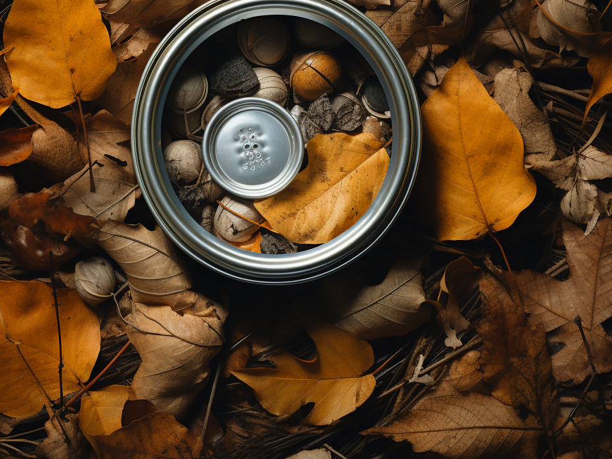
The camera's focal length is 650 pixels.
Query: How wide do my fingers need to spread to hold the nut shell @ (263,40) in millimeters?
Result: 19 mm
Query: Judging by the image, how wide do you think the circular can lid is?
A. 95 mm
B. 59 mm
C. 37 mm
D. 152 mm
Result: C.
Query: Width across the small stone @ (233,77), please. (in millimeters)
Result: 17 mm
